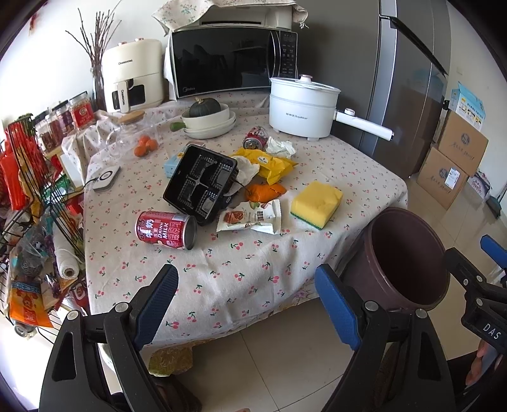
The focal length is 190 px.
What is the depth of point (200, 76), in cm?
50.0
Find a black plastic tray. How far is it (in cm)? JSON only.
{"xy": [201, 185], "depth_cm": 32.3}
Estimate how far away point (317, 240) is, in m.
0.283
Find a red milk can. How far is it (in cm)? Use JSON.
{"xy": [166, 229], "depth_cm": 25.3}
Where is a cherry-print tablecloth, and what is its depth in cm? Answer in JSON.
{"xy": [240, 263], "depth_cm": 26.0}
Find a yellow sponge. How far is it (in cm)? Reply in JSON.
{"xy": [317, 199], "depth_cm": 30.1}
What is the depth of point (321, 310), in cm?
49.5
